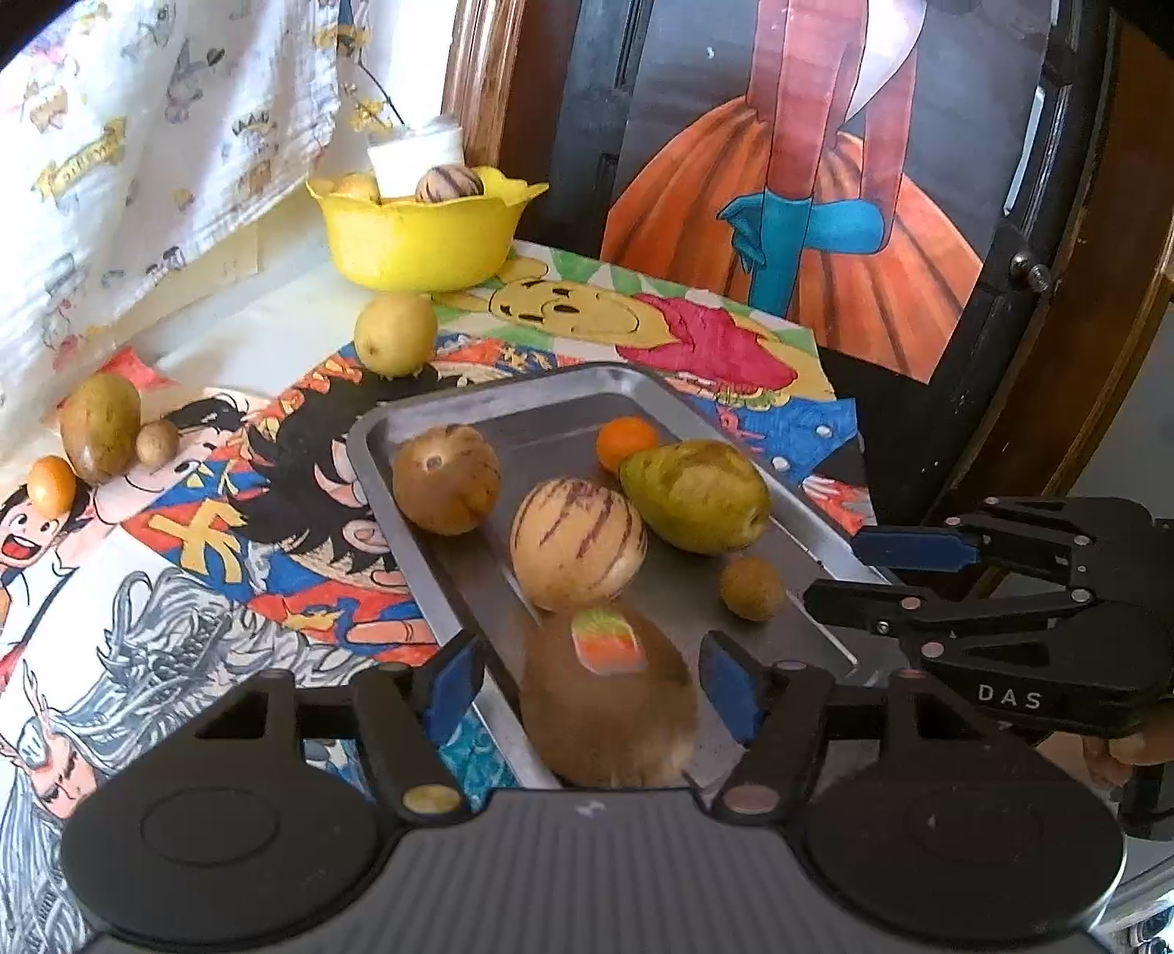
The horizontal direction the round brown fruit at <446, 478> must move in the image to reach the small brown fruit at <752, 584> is right.
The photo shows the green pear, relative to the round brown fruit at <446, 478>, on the right.
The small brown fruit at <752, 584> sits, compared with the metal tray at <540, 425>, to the right in the photo.
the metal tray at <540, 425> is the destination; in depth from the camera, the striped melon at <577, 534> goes farther
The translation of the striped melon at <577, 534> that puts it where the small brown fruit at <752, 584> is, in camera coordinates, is 0.072 meters right, 0.022 meters down and 0.025 meters forward.
